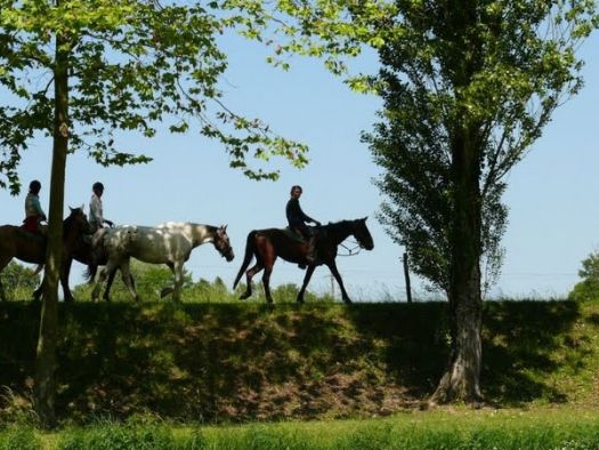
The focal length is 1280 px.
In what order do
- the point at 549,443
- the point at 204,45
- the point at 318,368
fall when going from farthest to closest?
the point at 318,368 > the point at 204,45 > the point at 549,443

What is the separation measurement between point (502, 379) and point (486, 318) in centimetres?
237

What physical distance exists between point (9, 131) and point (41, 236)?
4.19 meters

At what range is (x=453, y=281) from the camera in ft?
91.7

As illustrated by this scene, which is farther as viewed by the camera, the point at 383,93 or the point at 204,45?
the point at 383,93

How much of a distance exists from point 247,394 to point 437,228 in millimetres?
5693

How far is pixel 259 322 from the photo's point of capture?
28787mm

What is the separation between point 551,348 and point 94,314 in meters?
10.6

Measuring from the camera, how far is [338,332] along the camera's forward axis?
95.5 feet

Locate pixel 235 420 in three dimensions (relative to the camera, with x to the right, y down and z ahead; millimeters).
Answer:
(-1239, 3795, 24828)

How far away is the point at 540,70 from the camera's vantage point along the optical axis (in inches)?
1087

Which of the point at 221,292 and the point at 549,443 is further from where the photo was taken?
the point at 221,292

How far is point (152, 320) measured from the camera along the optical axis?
2780 centimetres

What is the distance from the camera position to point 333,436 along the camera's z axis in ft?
56.0

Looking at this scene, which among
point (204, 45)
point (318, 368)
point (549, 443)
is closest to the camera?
point (549, 443)

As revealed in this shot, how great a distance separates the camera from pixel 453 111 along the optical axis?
27.0 m

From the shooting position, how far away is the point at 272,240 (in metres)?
30.2

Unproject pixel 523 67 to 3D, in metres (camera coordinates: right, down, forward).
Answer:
(4.82, -3.38, 27.68)

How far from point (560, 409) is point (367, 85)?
26.7 feet

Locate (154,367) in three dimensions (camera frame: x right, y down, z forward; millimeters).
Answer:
(-2980, 2921, 26303)

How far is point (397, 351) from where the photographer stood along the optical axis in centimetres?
2896

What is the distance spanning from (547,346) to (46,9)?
592 inches

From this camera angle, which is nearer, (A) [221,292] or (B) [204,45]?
(B) [204,45]
